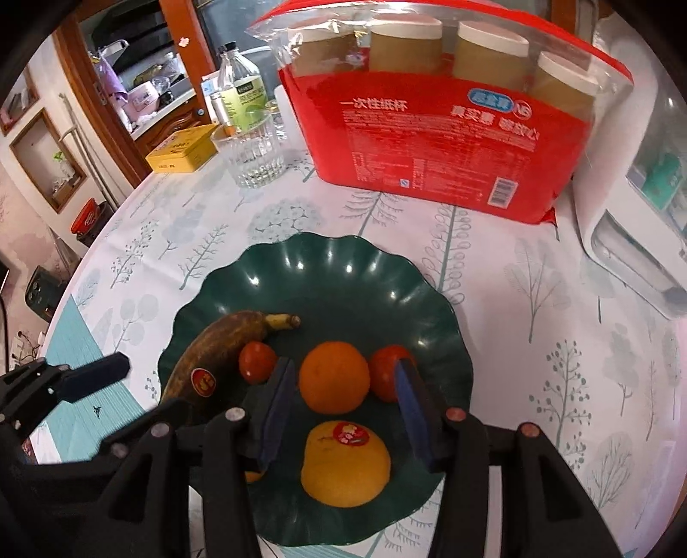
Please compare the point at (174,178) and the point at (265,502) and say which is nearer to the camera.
The point at (265,502) is nearer the lens.

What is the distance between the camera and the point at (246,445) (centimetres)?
The camera is 6.6 centimetres from the point at (246,445).

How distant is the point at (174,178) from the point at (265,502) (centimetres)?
About 52.1 centimetres, straight-line.

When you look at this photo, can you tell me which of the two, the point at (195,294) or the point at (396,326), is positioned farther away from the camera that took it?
The point at (195,294) is more distant.

